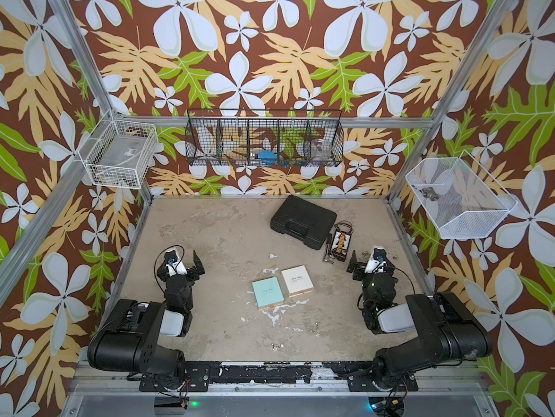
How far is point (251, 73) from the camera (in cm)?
83.6
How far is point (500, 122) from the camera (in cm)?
70.1
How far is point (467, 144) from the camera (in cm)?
82.1
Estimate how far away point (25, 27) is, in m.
0.606
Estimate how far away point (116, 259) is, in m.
1.014
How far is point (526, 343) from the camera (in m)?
0.624
